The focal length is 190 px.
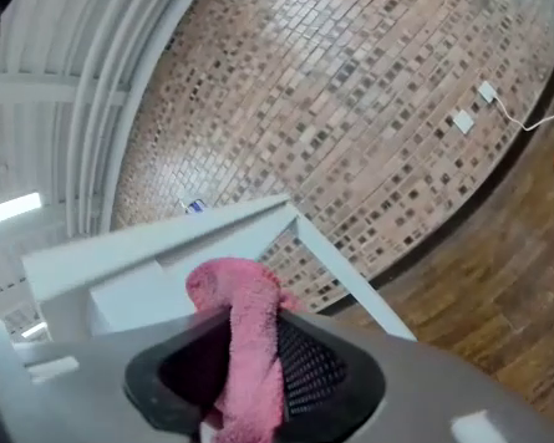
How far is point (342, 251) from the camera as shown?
1.102 meters

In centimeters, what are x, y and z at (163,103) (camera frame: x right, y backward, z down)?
(-92.2, -123.3, -98.3)

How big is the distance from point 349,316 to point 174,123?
1.872 m

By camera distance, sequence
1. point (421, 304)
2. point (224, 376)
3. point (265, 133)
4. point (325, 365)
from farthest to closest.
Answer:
1. point (265, 133)
2. point (421, 304)
3. point (224, 376)
4. point (325, 365)

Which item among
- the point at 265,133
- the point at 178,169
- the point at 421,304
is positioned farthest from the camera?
the point at 178,169

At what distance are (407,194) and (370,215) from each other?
22.8 cm

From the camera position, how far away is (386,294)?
982 millimetres

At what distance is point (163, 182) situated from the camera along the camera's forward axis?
1463 mm

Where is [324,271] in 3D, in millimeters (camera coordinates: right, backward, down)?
(305, -1179, 322)

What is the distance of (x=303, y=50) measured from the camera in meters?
0.830

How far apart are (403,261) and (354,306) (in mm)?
422

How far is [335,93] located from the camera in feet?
2.832

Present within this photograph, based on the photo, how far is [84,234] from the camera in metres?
1.992

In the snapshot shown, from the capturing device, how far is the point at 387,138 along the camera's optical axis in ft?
2.784

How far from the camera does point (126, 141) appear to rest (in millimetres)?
1515

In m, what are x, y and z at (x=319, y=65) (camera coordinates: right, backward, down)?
(0.247, -0.836, -0.841)

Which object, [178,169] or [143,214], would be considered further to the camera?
[143,214]

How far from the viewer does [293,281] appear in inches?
50.52

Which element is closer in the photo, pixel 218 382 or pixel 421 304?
pixel 218 382

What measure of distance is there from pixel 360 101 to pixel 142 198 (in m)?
2.021

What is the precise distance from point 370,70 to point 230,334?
3.899ft

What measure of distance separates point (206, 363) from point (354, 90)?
45.17 inches

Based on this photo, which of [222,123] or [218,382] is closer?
[218,382]
